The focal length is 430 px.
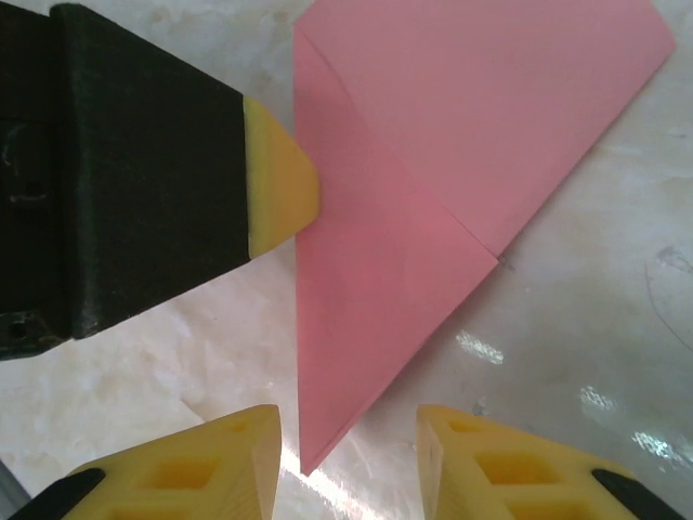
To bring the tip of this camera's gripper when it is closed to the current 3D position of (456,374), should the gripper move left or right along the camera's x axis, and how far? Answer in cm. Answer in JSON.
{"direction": "right", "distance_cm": 3.8}

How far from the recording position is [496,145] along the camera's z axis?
162 millimetres

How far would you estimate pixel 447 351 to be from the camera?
0.15 meters

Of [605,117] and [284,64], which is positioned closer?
[605,117]

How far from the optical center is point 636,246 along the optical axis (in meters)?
0.14

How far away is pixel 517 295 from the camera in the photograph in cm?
14.8

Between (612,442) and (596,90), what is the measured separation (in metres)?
0.12

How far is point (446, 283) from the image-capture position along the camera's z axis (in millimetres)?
158

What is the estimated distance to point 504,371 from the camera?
0.473ft

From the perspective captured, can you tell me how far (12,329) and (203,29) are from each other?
223 mm

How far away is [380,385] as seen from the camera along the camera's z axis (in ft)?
0.51

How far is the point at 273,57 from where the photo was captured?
0.22m

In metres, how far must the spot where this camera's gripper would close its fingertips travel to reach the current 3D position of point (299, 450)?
0.08

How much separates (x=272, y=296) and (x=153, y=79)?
11.6 centimetres

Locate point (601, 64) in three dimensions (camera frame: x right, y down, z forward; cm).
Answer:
(9.4, -7.4, 15.5)

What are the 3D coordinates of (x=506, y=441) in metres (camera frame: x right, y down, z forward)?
(0.027, 0.030, 0.072)

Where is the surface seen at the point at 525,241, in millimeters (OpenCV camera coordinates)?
(64, -8, 152)

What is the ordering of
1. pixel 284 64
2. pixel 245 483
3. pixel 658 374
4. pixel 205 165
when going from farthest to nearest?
1. pixel 284 64
2. pixel 658 374
3. pixel 205 165
4. pixel 245 483

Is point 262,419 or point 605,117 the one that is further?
point 605,117

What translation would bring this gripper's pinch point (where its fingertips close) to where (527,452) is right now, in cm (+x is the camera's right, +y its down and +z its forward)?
(2.9, -0.5, -2.4)

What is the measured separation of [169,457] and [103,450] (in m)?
0.16

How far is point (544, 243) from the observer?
14.9 centimetres

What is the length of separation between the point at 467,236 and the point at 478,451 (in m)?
0.10

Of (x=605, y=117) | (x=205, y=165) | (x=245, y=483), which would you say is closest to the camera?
(x=245, y=483)

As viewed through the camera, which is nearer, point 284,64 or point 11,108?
point 11,108

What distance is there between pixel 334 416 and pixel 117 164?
0.387ft

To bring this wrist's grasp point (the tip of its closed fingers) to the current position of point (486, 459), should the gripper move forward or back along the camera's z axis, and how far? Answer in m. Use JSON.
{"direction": "back", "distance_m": 0.024}
